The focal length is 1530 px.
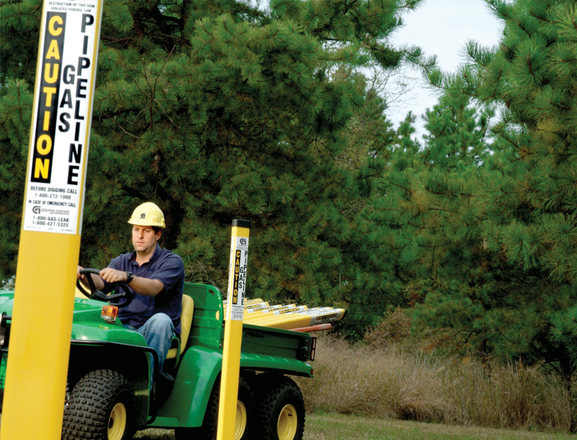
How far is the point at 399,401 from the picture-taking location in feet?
76.0

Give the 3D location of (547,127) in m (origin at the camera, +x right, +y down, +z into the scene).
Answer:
(3.28, -1.17, 19.42)

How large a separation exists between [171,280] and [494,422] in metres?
12.7

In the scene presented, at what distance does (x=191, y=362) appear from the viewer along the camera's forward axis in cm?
1117

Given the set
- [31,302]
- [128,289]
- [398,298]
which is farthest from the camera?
[398,298]

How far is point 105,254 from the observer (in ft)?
85.3

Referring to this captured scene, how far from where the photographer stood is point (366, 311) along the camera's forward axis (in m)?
40.7

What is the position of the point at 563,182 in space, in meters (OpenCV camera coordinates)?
(3.38, -0.46, 18.86)

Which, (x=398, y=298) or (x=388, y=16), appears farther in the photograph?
(x=398, y=298)

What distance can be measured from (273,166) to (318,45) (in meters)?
3.08

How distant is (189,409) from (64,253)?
5837mm

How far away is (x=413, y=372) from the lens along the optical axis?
24.5 meters

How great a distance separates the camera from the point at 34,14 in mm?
25234

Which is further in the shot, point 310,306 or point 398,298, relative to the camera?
point 398,298

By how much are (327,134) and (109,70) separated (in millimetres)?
4185

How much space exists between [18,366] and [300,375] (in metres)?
8.97

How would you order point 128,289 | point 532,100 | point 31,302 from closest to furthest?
point 31,302 → point 128,289 → point 532,100

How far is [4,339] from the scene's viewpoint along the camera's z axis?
29.0 feet

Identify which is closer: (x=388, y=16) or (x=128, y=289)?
(x=128, y=289)

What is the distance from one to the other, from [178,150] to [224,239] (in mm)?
1699

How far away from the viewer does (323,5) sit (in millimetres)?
26094

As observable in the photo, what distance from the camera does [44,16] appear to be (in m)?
5.32

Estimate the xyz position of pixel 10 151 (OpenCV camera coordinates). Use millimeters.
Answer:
(-4446, -1094, 24562)
